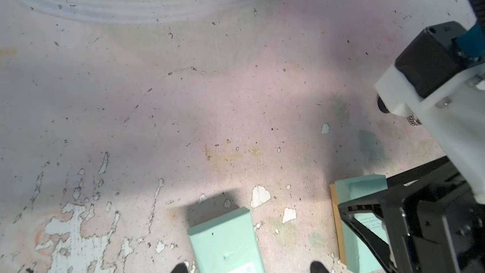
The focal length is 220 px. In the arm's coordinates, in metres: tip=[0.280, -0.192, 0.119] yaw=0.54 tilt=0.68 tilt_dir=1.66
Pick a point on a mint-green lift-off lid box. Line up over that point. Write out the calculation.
Mint-green lift-off lid box: pixel (223, 238)
Spot straight below the gripper: (212, 222)
Error right in the picture ~ 0.008 m
Error up in the picture ~ -0.010 m
Picture right, in the arm's axes = (cos(yaw), sin(yaw)) = (cos(0.54), sin(0.54)) = (0.858, 0.514)
Picture up, in the arm's axes = (-sin(yaw), cos(yaw)) = (-0.514, 0.858)
Move = error right * picture right + error up * picture up = 0.008 * (0.858, 0.514) + (-0.010) * (-0.514, 0.858) = (0.012, -0.004) m
New position = tip + move = (0.280, -0.192) + (0.012, -0.004) = (0.292, -0.196) m
Length of the move = sqrt(0.012**2 + (-0.004)**2) = 0.013 m
Lined up to begin with (within 0.02 m)? 0.013 < 0.02, so yes
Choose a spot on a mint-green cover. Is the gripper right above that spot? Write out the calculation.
Mint-green cover: pixel (352, 188)
Spot straight below the gripper: (212, 222)
Error right in the picture ~ 0.129 m
Error up in the picture ~ 0.021 m
Picture right, in the arm's axes = (cos(yaw), sin(yaw)) = (cos(0.54), sin(0.54)) = (0.858, 0.514)
Picture up, in the arm's axes = (-sin(yaw), cos(yaw)) = (-0.514, 0.858)
Move = error right * picture right + error up * picture up = 0.129 * (0.858, 0.514) + 0.021 * (-0.514, 0.858) = (0.100, 0.084) m
New position = tip + move = (0.280, -0.192) + (0.100, 0.084) = (0.380, -0.108) m
Length of the move = sqrt(0.100**2 + 0.084**2) = 0.131 m
Lined up (within 0.02 m)? 0.131 >= 0.02, so no
